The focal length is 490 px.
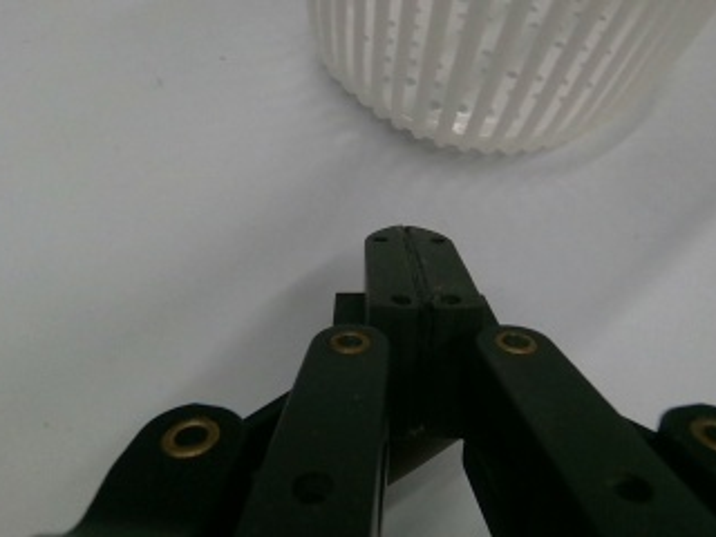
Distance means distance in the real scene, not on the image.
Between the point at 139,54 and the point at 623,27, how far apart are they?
138mm

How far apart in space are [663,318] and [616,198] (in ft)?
0.12

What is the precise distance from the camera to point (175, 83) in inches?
5.96

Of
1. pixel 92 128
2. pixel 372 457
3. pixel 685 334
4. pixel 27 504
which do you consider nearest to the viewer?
pixel 372 457

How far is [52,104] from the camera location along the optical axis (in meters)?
0.15

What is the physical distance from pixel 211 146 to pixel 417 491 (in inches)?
4.13

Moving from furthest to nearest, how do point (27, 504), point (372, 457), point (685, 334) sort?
point (685, 334)
point (27, 504)
point (372, 457)

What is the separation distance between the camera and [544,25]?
0.312 feet

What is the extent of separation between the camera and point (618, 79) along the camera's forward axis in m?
0.12

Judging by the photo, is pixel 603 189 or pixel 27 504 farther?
pixel 603 189

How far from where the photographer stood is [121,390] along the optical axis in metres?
0.11

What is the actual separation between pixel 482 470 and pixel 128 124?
13.2 centimetres

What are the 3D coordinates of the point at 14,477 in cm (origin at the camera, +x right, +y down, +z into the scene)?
(-7.2, 4.4, 10.2)

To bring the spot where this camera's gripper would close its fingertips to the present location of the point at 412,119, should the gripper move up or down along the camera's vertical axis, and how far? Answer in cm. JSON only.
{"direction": "up", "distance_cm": 4.3}

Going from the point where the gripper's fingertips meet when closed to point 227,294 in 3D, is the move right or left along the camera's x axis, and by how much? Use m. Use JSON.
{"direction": "left", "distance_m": 0.045}

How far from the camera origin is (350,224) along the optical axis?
13.0cm

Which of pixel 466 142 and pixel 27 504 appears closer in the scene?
pixel 27 504

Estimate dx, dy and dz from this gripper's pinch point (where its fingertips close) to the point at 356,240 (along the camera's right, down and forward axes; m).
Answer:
(-0.013, -0.009, 0.017)

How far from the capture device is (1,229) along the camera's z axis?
4.99 inches

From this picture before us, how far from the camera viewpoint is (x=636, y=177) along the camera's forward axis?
5.54 inches

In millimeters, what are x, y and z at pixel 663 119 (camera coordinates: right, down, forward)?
(97, -47, 151)

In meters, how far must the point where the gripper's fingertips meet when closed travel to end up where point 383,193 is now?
0.03

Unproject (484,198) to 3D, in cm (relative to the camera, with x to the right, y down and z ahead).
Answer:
(3.5, -2.0, 13.6)

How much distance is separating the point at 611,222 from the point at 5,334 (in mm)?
158

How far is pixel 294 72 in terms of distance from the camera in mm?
154

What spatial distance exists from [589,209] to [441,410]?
0.09 metres

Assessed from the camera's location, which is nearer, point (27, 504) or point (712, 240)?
point (27, 504)
